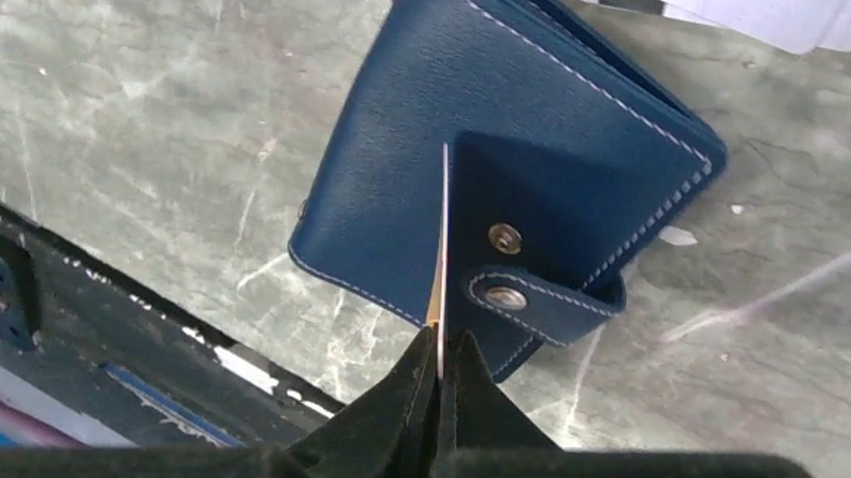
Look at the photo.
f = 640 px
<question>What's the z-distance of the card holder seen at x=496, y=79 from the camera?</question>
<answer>12.7 centimeters</answer>
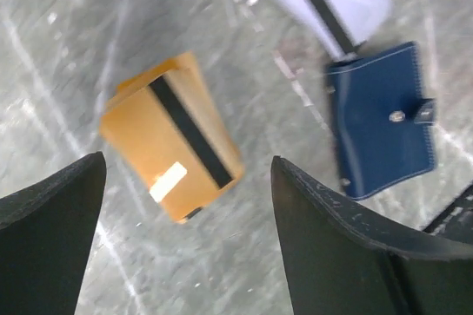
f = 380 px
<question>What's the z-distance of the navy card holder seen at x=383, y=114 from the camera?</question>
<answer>27.6 centimeters</answer>
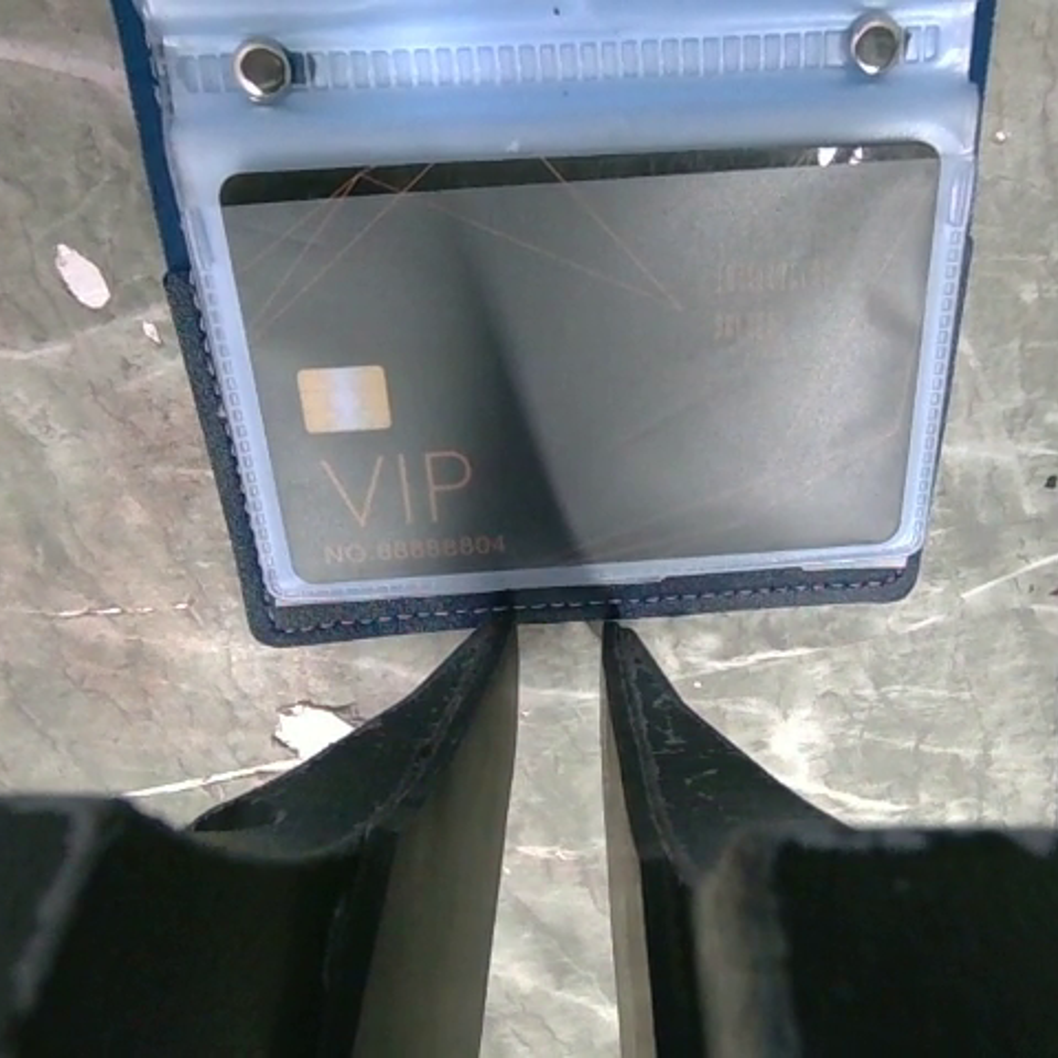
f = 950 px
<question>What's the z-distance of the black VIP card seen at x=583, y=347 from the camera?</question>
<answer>12.1 centimeters</answer>
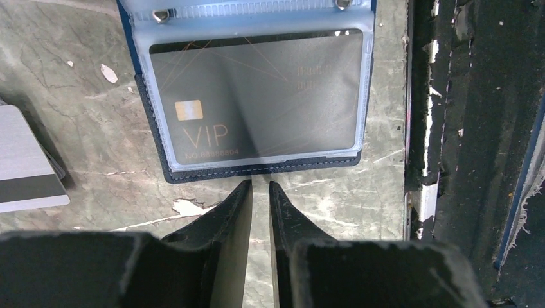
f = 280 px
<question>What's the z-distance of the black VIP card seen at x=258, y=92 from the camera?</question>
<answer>11.9 centimeters</answer>
